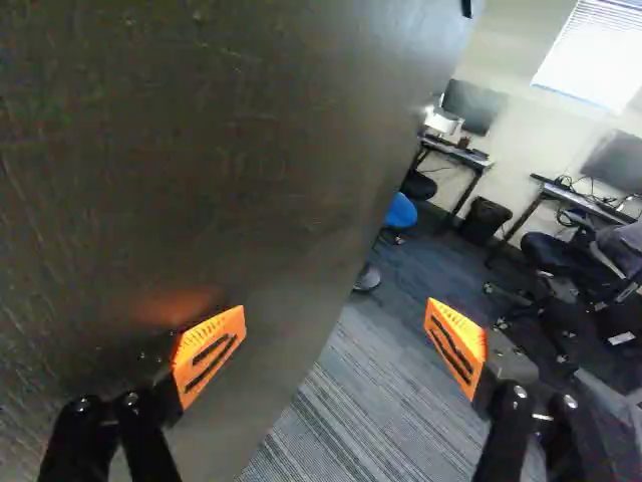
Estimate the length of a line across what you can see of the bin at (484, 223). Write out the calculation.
True size ~ 44.3 cm
Opposite edges: (475, 243), (495, 203)
Apparent size = sqrt((495 - 475)**2 + (243 - 203)**2) = 45 px
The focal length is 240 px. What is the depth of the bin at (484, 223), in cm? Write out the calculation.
Distance = focal length * true size / apparent size = 240 * 44.3 / 45 = 236.3 cm
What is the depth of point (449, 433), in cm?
95.4
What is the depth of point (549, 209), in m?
2.24
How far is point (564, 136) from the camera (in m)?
2.00
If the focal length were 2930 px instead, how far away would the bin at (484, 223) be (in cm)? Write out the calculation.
Distance = focal length * true size / apparent size = 2930 * 44.3 / 45 = 2884.4 cm
